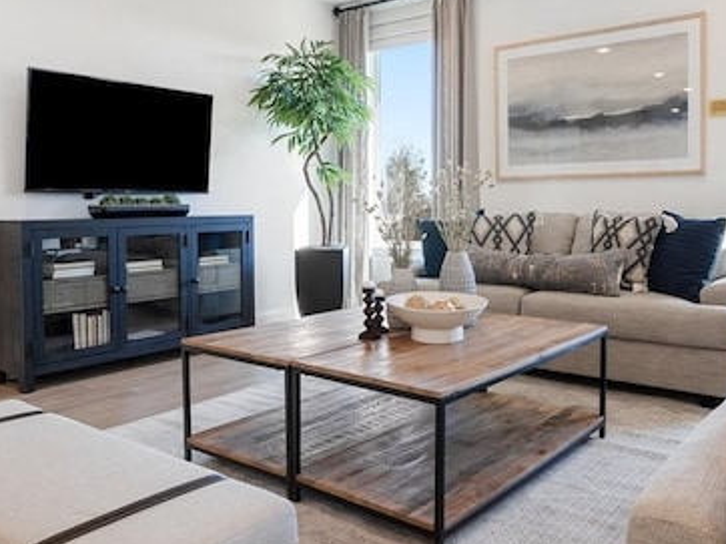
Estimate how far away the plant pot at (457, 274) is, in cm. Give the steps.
Opposite edges: (457, 250), (457, 292)
Real size ≈ 17.8 cm
Apparent size = 292 - 250 = 42 px
Focal length ≈ 650 px
Depth = focal length × real size / apparent size = 650 × 17.8 / 42 = 275.5 cm
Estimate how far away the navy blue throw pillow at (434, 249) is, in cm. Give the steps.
Opposite edges: (431, 219), (434, 279)
Real size ≈ 38.6 cm
Apparent size = √((434 - 431)² + (279 - 219)²) = 60 px
Depth = focal length × real size / apparent size = 650 × 38.6 / 60 = 418.2 cm
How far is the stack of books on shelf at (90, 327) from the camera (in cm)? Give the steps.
Opposite edges: (90, 311), (90, 347)
Real size ≈ 21.0 cm
Apparent size = 347 - 311 = 36 px
Depth = focal length × real size / apparent size = 650 × 21.0 / 36 = 379.2 cm
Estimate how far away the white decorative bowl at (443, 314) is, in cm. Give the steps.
Opposite edges: (386, 303), (487, 303)
Real size ≈ 37.2 cm
Apparent size = 487 - 386 = 101 px
Depth = focal length × real size / apparent size = 650 × 37.2 / 101 = 239.4 cm
